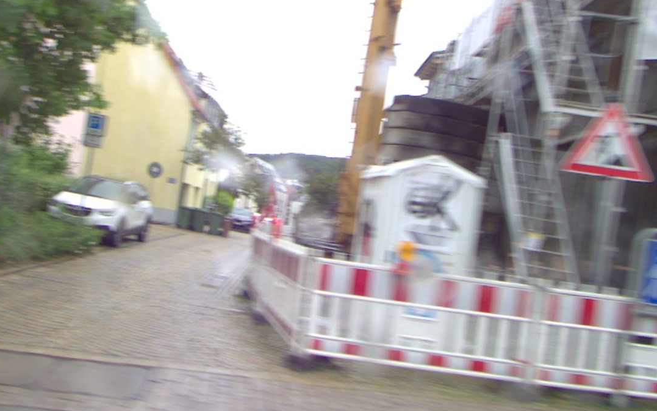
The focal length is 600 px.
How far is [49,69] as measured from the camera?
930cm

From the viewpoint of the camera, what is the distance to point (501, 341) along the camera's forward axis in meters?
9.24

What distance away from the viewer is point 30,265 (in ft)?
29.9

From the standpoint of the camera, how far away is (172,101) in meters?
29.8

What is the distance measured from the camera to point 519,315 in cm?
590

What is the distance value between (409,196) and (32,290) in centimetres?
503

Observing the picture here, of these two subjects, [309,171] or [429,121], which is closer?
[429,121]

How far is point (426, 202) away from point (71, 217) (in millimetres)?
9342

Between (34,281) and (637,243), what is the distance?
8.68 m

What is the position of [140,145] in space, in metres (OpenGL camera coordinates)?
(-9.55, 2.92, -29.61)

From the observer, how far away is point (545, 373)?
592 centimetres

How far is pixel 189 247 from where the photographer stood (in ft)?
59.9

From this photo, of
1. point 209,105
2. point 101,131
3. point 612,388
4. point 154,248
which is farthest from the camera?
point 209,105

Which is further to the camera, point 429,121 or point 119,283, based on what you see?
point 429,121

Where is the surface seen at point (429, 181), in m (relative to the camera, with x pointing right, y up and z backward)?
(1.10, 0.26, -6.89)

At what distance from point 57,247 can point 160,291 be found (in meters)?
2.47

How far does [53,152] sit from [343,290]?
15.1m

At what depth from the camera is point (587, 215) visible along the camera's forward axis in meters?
10.8

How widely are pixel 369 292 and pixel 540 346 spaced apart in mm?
4413

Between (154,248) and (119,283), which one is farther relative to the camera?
(154,248)

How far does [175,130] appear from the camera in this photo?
97.6ft

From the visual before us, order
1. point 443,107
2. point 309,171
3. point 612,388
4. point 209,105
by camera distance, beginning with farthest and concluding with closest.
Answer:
1. point 309,171
2. point 209,105
3. point 443,107
4. point 612,388

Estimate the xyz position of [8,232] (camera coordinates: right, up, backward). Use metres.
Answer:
(-5.23, -0.42, -9.30)
